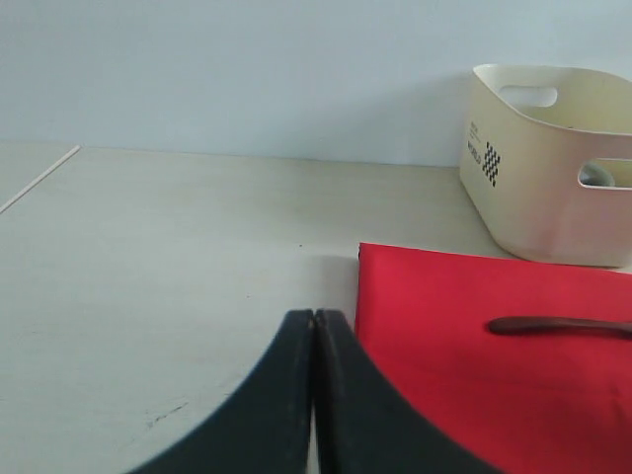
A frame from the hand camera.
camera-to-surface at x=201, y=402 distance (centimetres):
33.6
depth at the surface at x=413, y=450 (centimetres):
6.3
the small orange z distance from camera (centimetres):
No small orange in this image
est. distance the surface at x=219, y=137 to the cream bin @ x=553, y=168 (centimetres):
43.9
